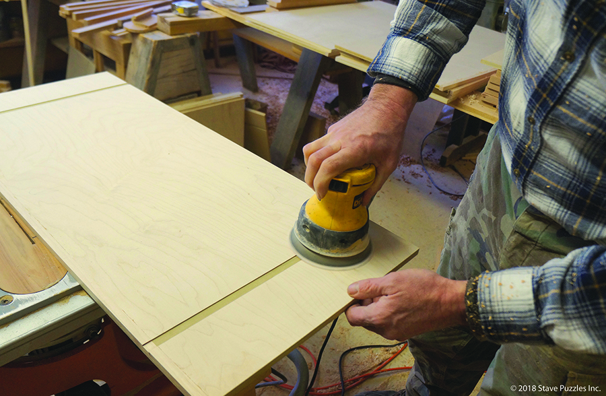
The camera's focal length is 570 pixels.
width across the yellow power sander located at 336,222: 11.5 cm.
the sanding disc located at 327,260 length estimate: 11.9 cm.
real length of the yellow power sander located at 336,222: 17.1 cm.
